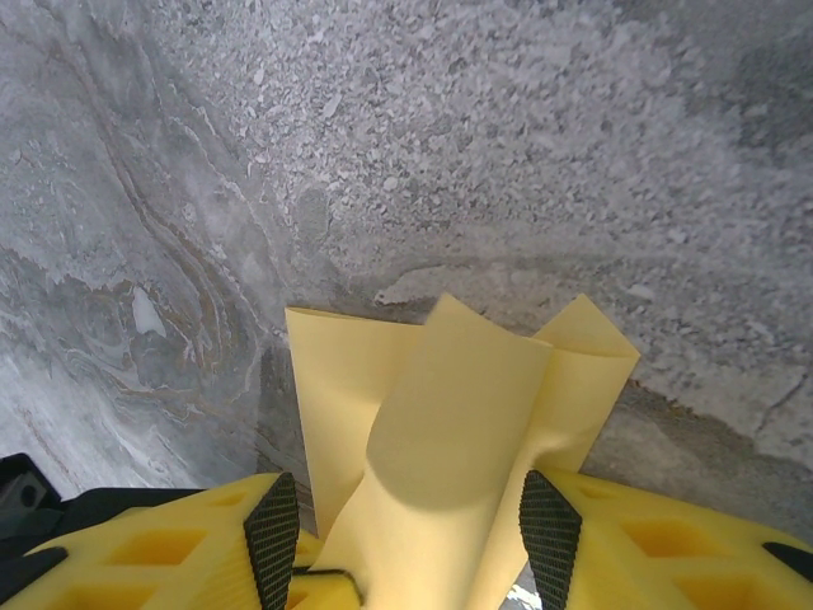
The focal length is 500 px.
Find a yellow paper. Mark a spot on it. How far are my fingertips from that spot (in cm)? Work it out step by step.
Where the fingertips would meet: pixel (413, 493), depth ≈ 9.3 cm
Yellow paper: pixel (410, 533), depth ≈ 9.5 cm
Forward = object depth − fingertip depth = 9.5 − 9.3 = 0.2 cm
Right of the fingertips ≈ -0.1 cm
Down from the fingertips ≈ 0.8 cm
Straight-line distance = √(forward² + right² + down²) = √(0.2² + (-0.1)² + 0.8²) = 0.8 cm
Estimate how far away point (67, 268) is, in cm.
20.6
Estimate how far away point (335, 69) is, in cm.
9.6
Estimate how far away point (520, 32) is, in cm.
7.3
